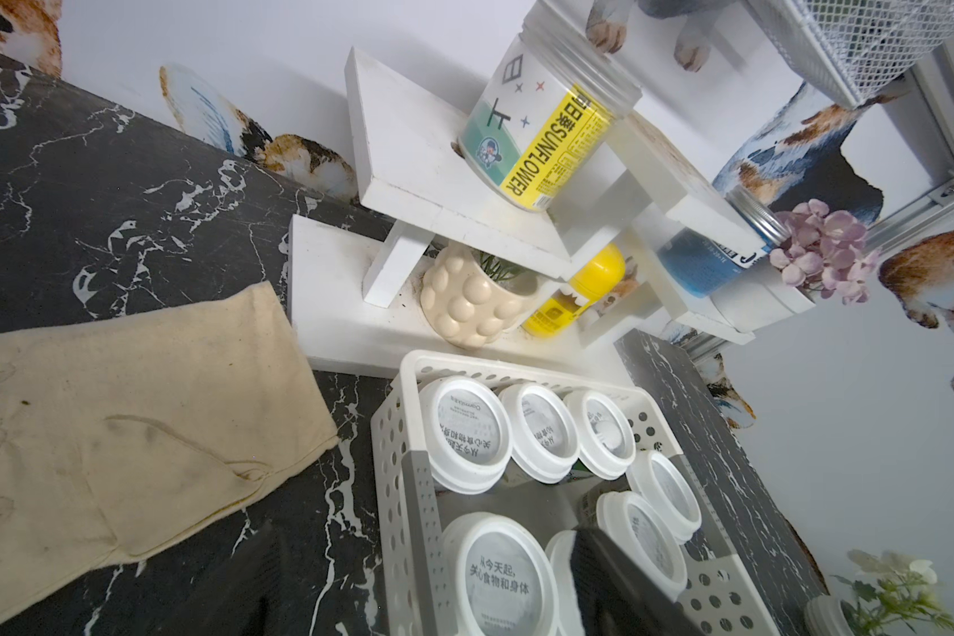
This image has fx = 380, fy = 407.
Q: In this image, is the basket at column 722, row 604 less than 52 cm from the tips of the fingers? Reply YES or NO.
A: YES.
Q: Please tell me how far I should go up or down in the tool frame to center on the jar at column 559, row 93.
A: 10.4 cm up.
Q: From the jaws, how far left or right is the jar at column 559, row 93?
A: 7.1 cm to the right.
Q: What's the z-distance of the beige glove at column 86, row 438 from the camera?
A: 18.9 cm.
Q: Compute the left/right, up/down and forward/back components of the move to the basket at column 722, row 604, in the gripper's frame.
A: 25.1 cm to the right / 25.7 cm down / 13.3 cm forward.
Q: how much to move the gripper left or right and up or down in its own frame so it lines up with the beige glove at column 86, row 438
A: 17.3 cm to the left / 4.1 cm down.
